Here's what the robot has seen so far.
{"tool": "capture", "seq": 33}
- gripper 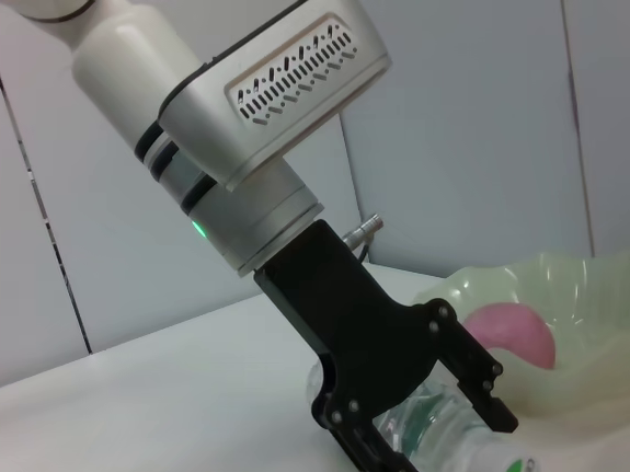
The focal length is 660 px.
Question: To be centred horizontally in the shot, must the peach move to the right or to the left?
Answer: left

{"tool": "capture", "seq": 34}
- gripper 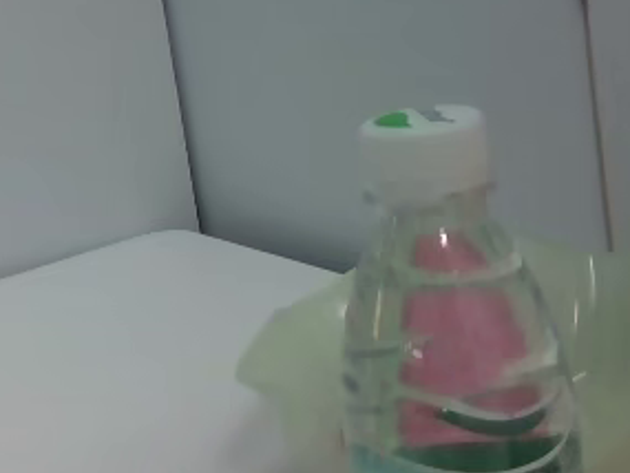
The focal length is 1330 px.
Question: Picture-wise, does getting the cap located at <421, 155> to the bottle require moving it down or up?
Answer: down

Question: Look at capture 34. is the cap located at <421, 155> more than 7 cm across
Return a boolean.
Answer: false

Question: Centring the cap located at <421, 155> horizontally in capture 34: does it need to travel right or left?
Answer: left

